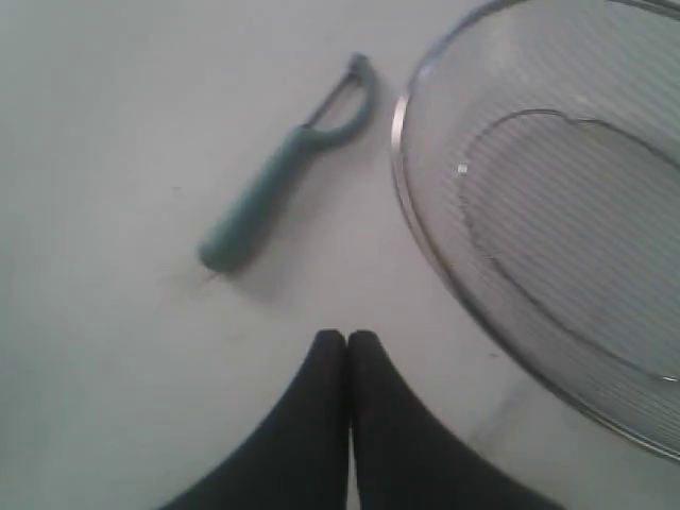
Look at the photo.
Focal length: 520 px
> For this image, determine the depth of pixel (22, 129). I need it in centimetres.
~31.7 centimeters
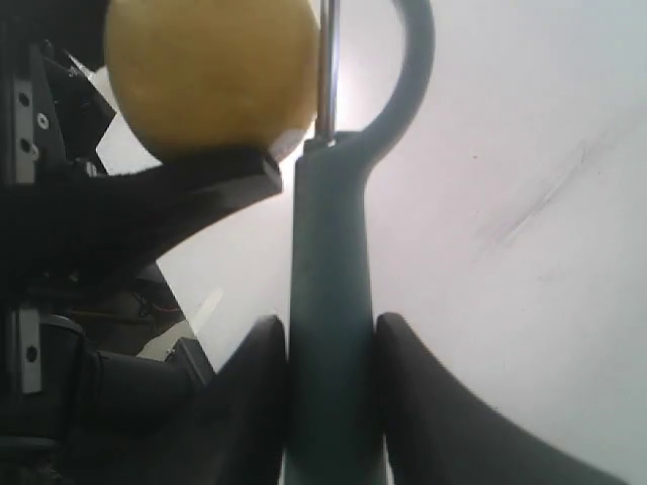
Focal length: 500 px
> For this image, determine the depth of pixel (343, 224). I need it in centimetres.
~11.3 centimeters
